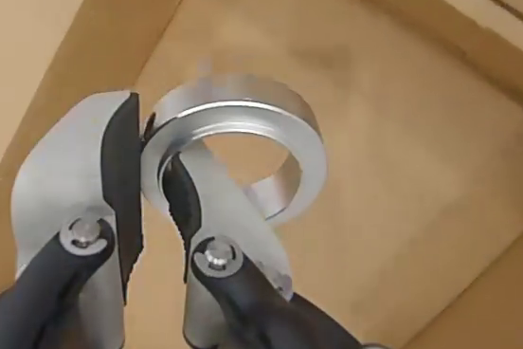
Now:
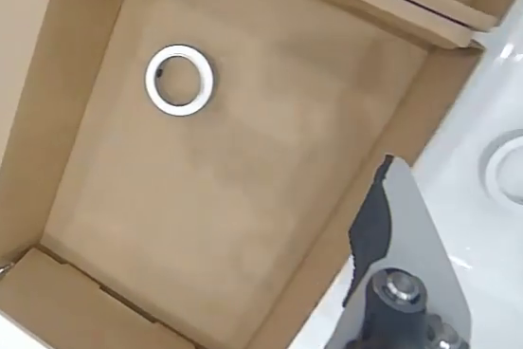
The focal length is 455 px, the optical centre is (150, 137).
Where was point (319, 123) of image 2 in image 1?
[422, 224]
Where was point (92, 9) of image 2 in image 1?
[136, 20]
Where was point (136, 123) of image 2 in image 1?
hidden
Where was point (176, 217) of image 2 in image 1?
hidden
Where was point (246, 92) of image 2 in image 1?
[329, 165]
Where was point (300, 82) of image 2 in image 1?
[408, 167]
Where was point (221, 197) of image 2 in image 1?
hidden
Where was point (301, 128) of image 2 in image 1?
[396, 225]
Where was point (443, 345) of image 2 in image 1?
on the gripper
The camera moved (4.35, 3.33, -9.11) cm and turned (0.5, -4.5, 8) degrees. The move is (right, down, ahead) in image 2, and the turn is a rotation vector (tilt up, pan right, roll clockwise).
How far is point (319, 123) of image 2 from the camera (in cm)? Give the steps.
Same point in image 1: (422, 224)
Lens distortion: too large to triangulate
Estimated depth ≈ 29.9 cm
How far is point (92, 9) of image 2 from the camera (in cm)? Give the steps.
Same point in image 1: (136, 20)
Lens distortion: small
Corrected for the turn = (136, 20) rotated by (-0.5, 4.5, -8) degrees = (156, 25)
Disparity in x = 156 - 92 = 64 px
Pixels from centre = 156 - 150 = 6 px
Depth = (focal length * move right - pixels from centre * move ahead) / disparity = (455 * 4.35 - 6 * (-9.11)) / 64 = (1979.25 - (-54.66)) / 64 = 2033.91 / 64 = 31.8 cm
